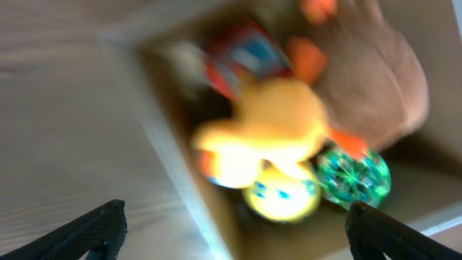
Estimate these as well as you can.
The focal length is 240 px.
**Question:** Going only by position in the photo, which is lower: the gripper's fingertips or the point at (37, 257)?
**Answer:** the point at (37, 257)

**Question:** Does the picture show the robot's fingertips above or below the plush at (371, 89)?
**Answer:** below

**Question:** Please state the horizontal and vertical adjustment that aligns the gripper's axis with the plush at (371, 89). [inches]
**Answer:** right by 4.1, up by 0.9

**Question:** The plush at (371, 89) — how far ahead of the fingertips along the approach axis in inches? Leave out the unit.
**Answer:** 3.9

